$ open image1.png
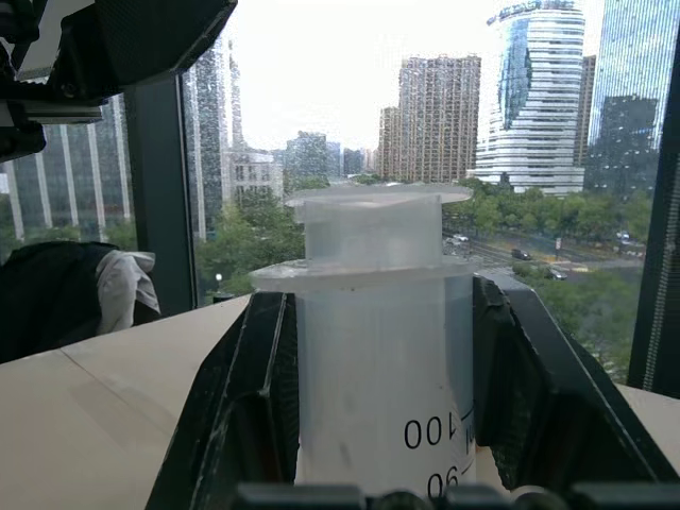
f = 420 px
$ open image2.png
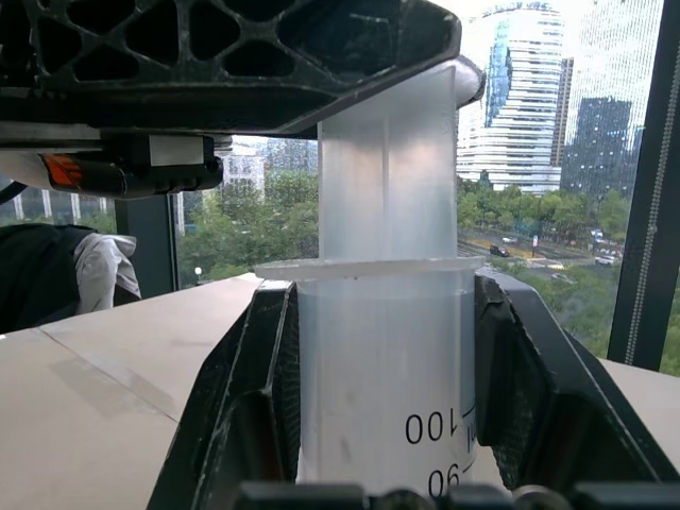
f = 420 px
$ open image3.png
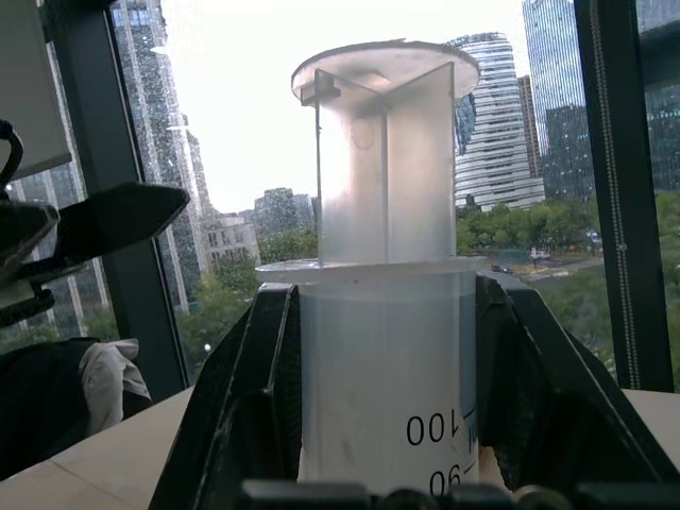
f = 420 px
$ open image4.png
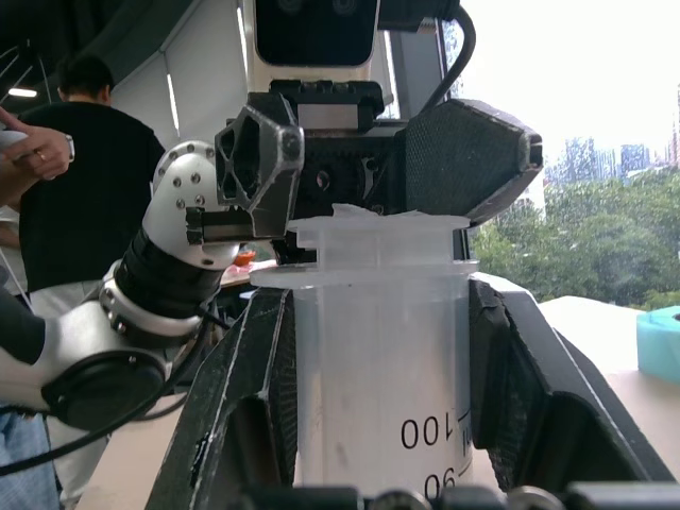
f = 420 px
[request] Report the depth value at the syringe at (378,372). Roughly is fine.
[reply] about 8 centimeters
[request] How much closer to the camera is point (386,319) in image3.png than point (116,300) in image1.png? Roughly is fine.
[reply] 74 centimeters
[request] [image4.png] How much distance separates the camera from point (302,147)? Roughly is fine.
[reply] about 9 centimeters
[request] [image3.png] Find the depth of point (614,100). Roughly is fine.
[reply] about 59 centimeters
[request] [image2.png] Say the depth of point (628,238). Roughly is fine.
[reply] about 63 centimeters
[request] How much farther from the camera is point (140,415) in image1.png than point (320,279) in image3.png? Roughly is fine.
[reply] 32 centimeters
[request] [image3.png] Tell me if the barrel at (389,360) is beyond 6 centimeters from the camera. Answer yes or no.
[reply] yes
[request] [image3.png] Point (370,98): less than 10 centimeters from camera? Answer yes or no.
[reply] yes
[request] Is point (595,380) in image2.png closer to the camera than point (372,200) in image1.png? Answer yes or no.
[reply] yes
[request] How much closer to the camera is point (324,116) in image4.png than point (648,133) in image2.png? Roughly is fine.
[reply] 45 centimeters
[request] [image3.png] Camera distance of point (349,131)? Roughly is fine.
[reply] about 8 centimeters
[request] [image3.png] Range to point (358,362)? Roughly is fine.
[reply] about 8 centimeters
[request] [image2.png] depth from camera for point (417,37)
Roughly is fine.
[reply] about 6 centimeters
